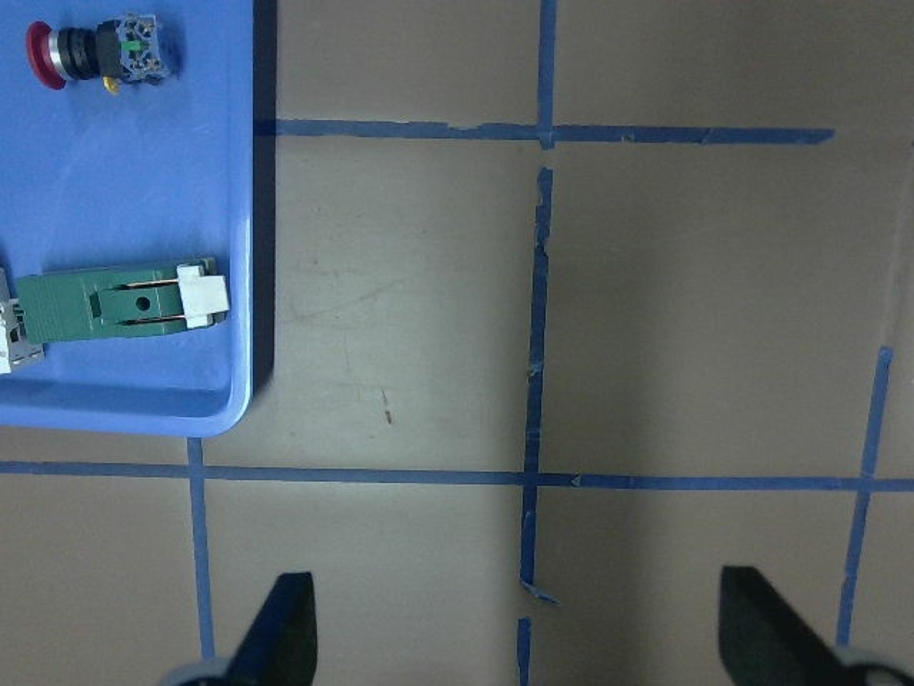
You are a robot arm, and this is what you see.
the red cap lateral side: left
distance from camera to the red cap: 385 millimeters
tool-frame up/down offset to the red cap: 210 millimeters up
